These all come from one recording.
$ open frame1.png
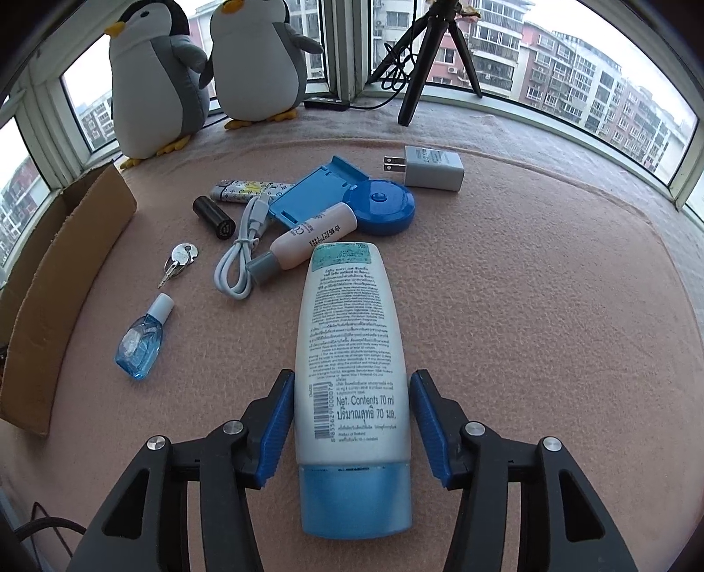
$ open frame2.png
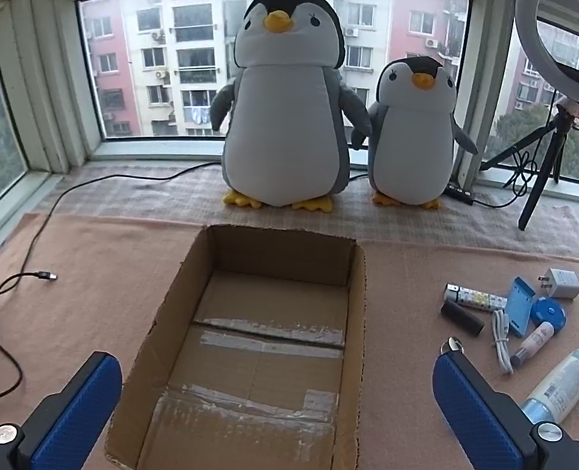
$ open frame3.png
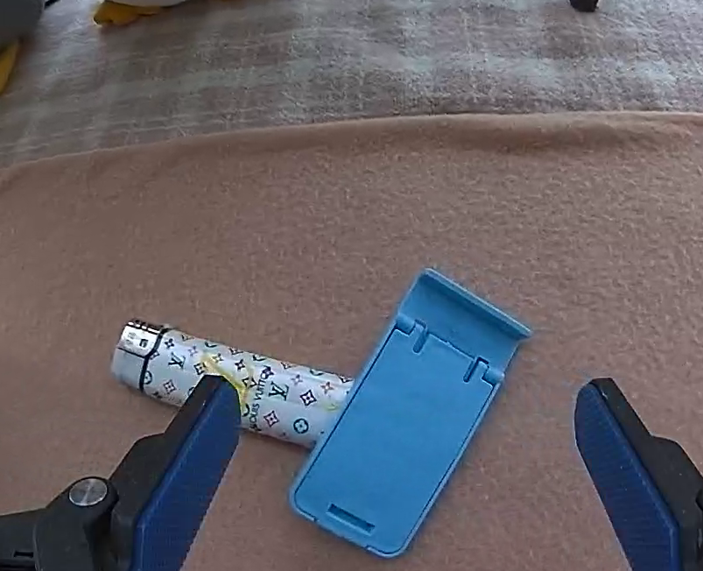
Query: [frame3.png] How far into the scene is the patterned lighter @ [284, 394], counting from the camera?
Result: Somewhere near 15.3 centimeters.
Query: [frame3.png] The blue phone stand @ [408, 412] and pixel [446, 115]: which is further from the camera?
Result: Pixel [446, 115] is deeper.
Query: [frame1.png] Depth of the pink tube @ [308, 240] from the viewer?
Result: I'd say 15.0 centimeters.
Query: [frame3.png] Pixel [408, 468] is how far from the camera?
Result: Maybe 14.2 centimeters.
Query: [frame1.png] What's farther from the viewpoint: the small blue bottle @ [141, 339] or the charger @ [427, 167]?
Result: Farther: the charger
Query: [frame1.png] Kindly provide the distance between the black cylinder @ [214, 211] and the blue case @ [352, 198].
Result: It comes to 10.2 centimeters.
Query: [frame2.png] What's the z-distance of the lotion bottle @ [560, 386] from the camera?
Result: The depth is 26.9 centimeters.
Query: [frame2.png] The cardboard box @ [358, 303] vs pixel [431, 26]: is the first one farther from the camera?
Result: No
